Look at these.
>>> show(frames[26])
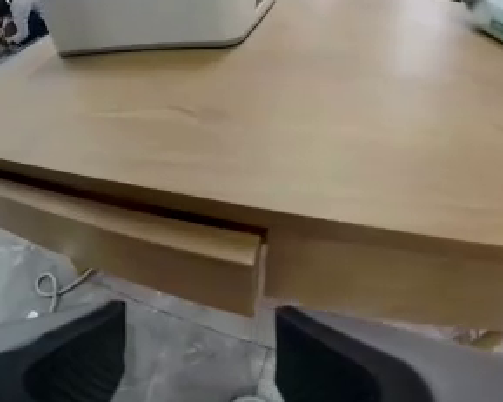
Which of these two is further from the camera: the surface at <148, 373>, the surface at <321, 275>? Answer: the surface at <148, 373>
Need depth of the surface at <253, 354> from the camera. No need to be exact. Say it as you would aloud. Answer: forty-seven centimetres
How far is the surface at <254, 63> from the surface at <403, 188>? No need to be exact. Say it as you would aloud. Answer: fifteen centimetres
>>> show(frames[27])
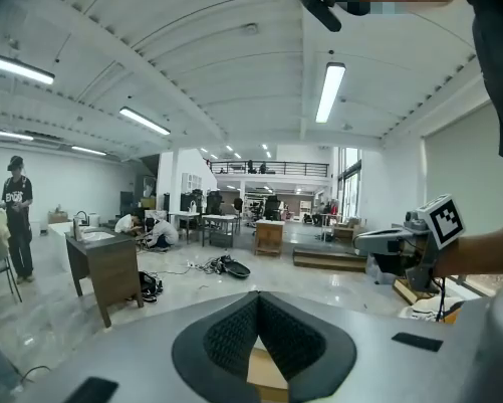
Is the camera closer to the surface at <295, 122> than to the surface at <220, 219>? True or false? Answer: true
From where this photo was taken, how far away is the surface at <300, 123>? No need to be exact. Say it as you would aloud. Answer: three hundred five centimetres
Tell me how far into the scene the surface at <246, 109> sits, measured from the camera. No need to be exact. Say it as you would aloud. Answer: two hundred seventy-six centimetres
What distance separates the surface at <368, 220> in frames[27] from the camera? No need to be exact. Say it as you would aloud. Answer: three hundred fifty-seven centimetres
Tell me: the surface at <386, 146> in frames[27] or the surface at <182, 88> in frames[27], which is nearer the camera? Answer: the surface at <182, 88> in frames[27]
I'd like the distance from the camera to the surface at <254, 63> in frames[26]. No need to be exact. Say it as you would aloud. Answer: twenty centimetres
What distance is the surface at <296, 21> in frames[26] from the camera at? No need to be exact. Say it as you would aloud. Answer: twenty-six centimetres
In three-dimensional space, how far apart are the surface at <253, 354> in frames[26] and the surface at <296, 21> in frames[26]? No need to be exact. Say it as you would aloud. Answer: fifty-four centimetres
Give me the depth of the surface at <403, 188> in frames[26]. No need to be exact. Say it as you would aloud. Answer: twelve centimetres
